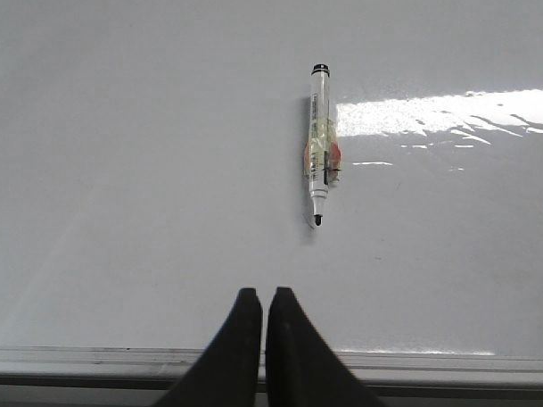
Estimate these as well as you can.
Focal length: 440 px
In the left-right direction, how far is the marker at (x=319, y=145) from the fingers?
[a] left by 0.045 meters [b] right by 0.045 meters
b

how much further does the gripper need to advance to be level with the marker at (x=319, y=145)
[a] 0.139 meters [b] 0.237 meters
b

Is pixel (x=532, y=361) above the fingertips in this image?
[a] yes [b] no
b

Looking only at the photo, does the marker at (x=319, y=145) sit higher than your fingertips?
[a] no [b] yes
b

